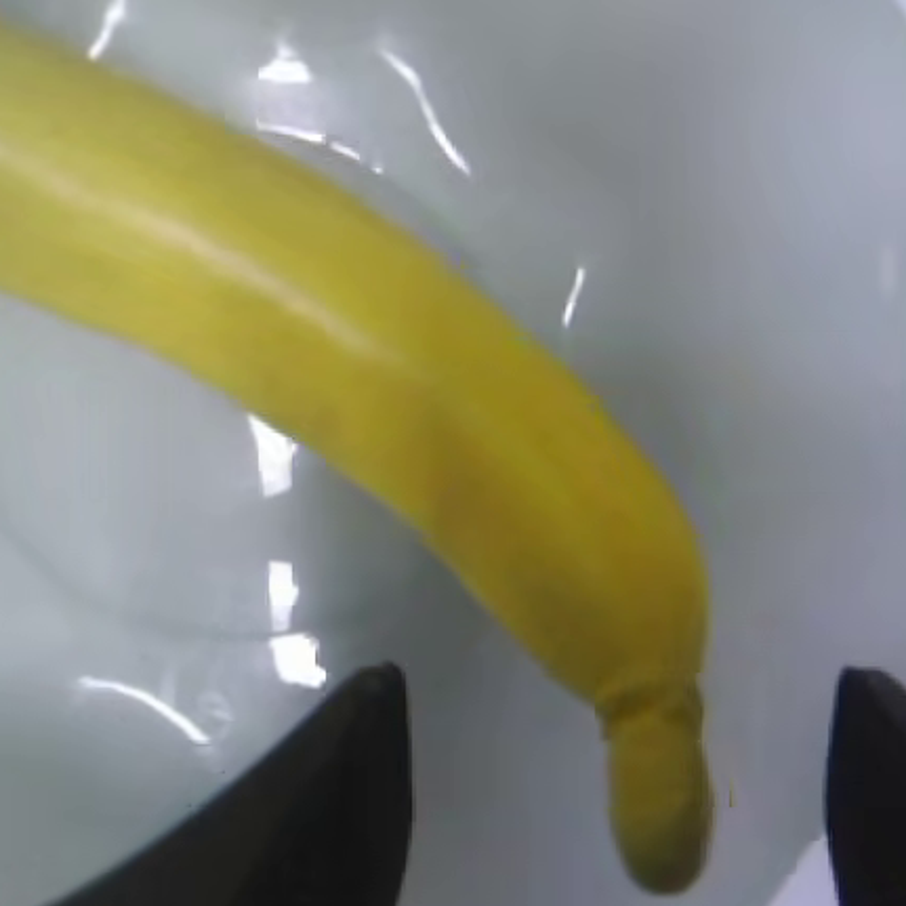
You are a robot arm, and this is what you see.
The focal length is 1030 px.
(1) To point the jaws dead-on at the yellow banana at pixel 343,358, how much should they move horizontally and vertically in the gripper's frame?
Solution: left by 38 mm / up by 38 mm
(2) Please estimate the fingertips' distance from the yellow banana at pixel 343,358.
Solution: 68 mm
